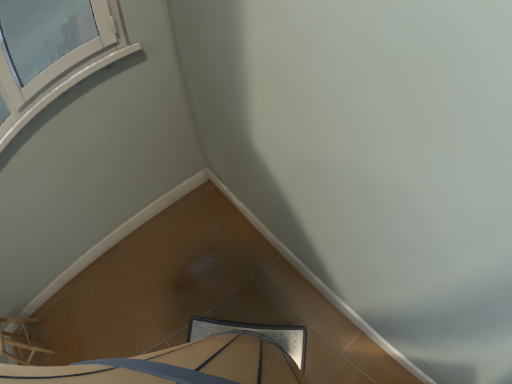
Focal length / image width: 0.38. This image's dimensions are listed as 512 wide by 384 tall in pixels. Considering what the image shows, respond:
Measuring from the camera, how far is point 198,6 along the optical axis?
35.2cm

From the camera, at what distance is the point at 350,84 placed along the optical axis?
0.793 feet

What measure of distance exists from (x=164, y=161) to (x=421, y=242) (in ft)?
3.590

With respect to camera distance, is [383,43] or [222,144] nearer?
[383,43]

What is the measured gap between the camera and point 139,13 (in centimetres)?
39.9

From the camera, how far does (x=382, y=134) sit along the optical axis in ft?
0.813

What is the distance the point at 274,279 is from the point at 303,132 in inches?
29.29

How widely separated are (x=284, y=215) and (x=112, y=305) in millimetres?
1091

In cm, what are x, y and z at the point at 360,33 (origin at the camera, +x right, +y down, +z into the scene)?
(14.2, -21.6, 17.3)

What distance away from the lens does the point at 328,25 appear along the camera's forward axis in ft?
0.650

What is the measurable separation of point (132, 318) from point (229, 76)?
119.2 centimetres

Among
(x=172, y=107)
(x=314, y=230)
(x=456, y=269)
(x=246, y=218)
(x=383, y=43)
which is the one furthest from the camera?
(x=246, y=218)

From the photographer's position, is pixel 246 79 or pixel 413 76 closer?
pixel 413 76

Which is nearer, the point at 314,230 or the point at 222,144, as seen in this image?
the point at 314,230

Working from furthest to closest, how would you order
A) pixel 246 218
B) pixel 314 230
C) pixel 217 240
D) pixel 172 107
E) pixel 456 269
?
pixel 246 218 > pixel 217 240 > pixel 172 107 > pixel 314 230 > pixel 456 269

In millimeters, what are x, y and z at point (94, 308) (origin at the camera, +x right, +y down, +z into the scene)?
(-980, 707, 728)

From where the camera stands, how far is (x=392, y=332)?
48.8 centimetres

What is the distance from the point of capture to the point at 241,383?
4.41 inches

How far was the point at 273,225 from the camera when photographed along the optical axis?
0.855m

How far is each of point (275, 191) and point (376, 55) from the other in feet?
1.699

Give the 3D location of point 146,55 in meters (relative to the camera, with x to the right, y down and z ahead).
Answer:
(-0.434, -0.541, 0.546)

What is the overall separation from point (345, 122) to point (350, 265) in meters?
0.437

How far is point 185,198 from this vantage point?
118.9 cm
